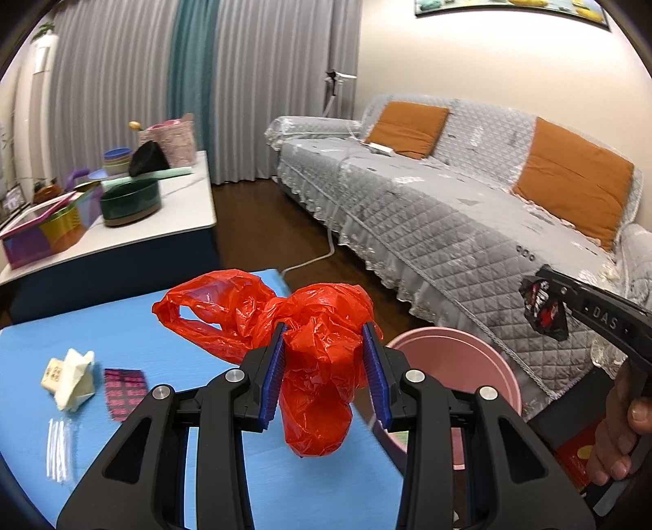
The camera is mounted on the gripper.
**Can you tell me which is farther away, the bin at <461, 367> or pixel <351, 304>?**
bin at <461, 367>

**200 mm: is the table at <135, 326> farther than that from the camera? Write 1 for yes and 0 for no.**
1

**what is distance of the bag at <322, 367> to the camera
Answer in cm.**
9.1

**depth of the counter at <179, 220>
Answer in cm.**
37.8

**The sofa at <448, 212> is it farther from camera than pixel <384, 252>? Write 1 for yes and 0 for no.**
0

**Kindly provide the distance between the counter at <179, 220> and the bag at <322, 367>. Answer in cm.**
40.1

